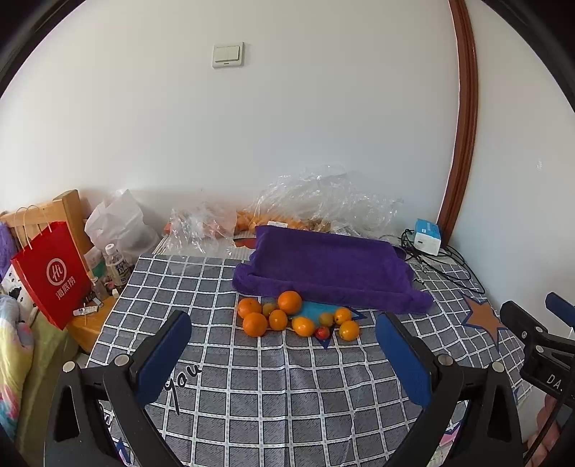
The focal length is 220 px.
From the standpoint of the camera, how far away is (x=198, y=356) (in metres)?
0.292

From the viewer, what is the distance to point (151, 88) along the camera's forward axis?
0.453 meters

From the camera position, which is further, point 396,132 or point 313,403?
point 396,132

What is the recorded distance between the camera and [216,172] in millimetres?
618

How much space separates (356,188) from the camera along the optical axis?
632 millimetres

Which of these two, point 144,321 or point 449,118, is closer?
point 144,321

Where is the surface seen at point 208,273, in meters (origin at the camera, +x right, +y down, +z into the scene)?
(-0.162, 0.052, 0.452)

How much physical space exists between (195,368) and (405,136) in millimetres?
801

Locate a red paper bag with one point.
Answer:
[52, 274]

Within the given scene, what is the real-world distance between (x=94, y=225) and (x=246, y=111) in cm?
53.9

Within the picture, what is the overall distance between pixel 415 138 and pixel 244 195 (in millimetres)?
593

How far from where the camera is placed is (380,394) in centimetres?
24.6

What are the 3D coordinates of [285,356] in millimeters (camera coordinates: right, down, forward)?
(2, 157, 300)

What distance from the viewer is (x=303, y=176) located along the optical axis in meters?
0.550

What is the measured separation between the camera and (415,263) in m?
0.526

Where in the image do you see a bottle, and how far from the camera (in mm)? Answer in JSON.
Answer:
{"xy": [117, 263], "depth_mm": 461}

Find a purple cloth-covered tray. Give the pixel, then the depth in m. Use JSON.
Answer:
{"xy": [330, 267], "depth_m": 0.498}

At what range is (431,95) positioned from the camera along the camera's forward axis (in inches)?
18.70

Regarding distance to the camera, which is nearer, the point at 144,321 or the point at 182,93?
the point at 144,321

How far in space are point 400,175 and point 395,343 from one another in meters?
0.703

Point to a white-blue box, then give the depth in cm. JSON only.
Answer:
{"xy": [426, 236], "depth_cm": 57.0}
